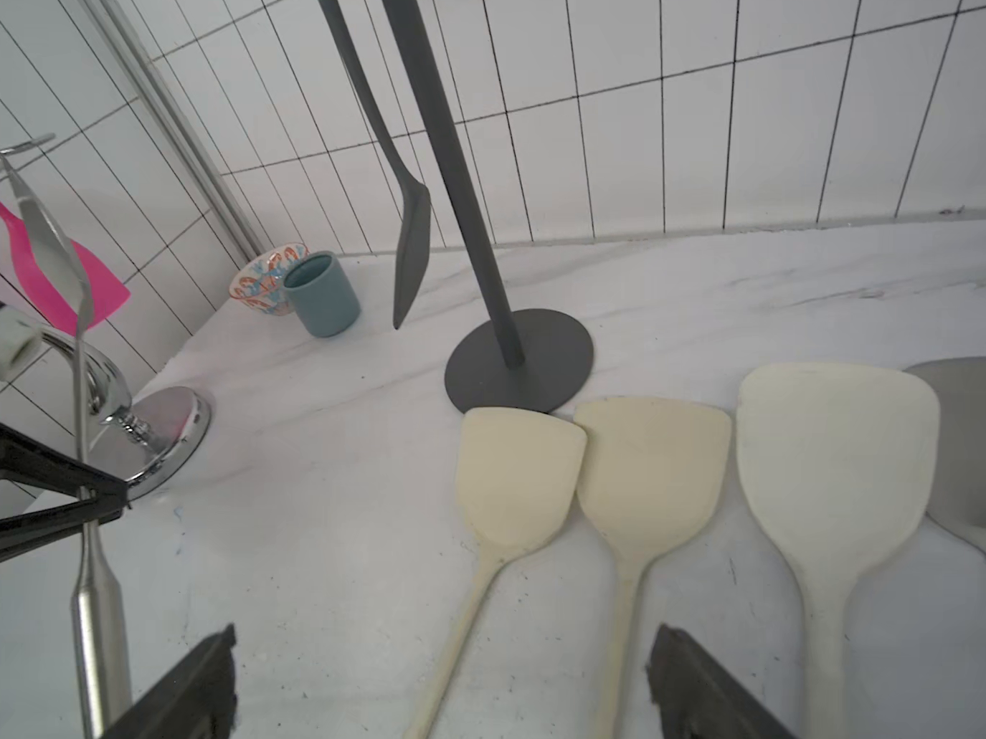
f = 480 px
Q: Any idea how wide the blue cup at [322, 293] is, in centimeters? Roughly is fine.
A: 7 cm
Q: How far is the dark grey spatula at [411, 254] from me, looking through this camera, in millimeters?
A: 369 mm
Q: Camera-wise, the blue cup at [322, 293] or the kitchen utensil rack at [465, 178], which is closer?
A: the kitchen utensil rack
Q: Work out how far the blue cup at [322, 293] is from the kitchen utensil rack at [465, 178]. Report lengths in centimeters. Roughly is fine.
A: 27 cm
